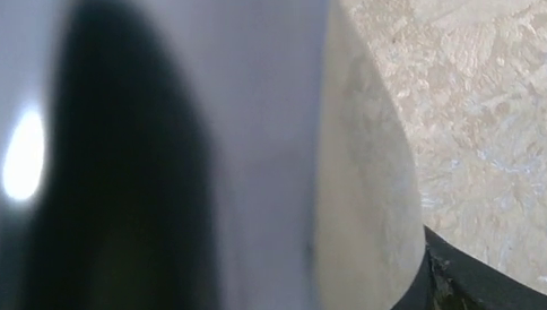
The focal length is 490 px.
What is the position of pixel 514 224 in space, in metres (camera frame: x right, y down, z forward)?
(0.118, 0.034, 0.232)

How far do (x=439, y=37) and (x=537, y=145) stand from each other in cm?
7.8

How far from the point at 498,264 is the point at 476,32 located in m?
0.126

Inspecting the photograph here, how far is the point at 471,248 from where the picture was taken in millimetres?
232

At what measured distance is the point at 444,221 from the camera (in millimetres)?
238

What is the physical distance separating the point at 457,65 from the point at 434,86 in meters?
0.018

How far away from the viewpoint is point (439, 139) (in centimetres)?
25.1

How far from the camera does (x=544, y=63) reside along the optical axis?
0.254 metres

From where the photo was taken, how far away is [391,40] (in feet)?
0.894

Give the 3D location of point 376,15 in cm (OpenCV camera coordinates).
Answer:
(5.9, -7.9, 27.8)

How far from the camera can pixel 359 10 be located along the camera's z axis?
28.1 centimetres

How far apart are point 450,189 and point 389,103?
0.182 ft

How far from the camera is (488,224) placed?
0.234 meters

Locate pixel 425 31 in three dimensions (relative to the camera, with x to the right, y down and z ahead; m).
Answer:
(0.085, -0.069, 0.271)

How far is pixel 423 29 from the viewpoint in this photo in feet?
0.890

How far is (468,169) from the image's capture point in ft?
0.800
